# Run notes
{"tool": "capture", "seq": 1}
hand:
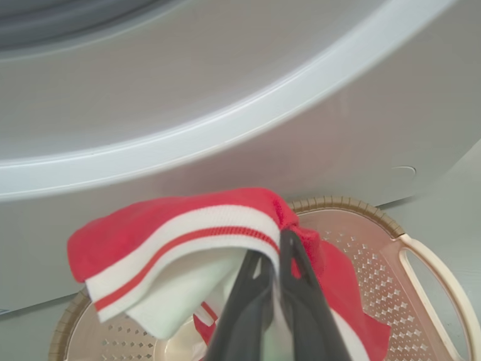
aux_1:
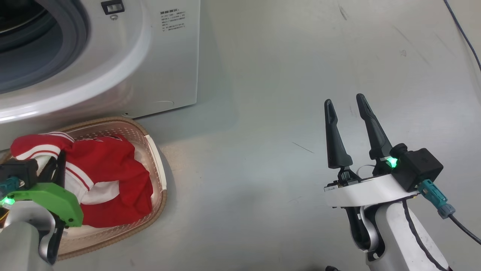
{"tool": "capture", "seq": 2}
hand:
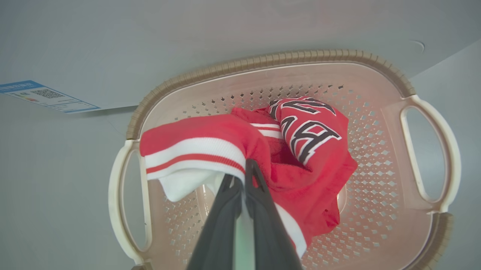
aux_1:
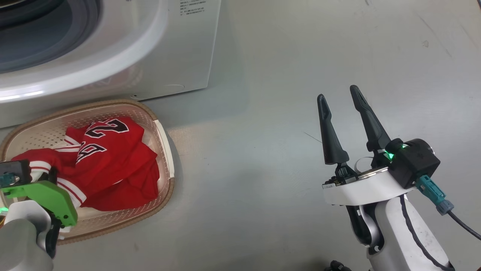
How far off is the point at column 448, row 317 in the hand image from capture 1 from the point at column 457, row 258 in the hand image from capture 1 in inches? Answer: ~2.9 inches
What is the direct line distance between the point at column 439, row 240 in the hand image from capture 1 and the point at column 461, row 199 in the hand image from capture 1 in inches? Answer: ~3.0 inches
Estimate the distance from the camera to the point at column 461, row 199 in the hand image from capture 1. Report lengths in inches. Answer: ~15.2 inches
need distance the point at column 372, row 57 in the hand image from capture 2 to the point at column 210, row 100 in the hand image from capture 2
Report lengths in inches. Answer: ~5.8 inches
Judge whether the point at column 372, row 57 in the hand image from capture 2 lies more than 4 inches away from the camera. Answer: yes
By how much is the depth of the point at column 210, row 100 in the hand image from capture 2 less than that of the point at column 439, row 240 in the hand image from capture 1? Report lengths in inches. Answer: 7.2 inches
